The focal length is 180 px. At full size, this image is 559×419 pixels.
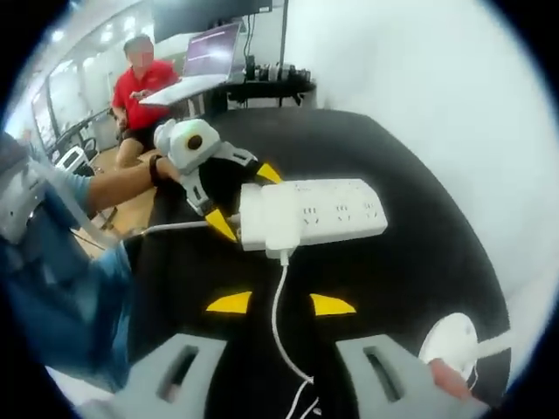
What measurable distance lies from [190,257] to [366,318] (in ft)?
0.736

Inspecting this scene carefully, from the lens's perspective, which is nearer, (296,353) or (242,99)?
(296,353)

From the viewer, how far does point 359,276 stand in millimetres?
205

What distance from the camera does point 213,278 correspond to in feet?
0.644

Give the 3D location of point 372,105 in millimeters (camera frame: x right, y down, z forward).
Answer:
(386, -448, 617)

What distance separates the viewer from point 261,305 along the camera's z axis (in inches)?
7.12

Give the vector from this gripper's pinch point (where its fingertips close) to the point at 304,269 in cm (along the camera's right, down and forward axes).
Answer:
(1.6, 1.4, 8.3)

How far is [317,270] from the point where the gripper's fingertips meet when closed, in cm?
9.0

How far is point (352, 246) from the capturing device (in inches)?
9.18

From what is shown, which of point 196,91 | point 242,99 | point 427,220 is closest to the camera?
point 427,220

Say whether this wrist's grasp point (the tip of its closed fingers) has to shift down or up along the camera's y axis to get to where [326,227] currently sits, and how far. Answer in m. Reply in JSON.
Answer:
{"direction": "up", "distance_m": 0.036}

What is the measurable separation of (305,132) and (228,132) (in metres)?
0.202

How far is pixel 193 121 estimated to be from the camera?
204 millimetres

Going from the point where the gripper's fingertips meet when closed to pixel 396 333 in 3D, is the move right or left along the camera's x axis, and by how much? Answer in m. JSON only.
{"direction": "right", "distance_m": 0.127}

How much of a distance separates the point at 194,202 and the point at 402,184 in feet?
1.301

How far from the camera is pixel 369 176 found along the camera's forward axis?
0.343 m

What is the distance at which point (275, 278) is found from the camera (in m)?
0.201

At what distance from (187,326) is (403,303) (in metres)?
0.259

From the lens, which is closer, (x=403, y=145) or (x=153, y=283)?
(x=153, y=283)

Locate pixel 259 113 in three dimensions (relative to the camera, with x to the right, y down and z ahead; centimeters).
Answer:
(-7.0, -32.6, 55.0)

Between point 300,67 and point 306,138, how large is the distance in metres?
1.408

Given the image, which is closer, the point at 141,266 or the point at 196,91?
the point at 141,266

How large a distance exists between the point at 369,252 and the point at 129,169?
0.424 metres

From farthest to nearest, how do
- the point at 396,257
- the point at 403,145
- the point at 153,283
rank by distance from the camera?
the point at 403,145 > the point at 396,257 > the point at 153,283

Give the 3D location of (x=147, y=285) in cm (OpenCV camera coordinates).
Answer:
(-16.9, 9.5, 17.5)

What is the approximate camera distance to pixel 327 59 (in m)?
0.845

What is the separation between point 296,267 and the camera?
21.1 cm
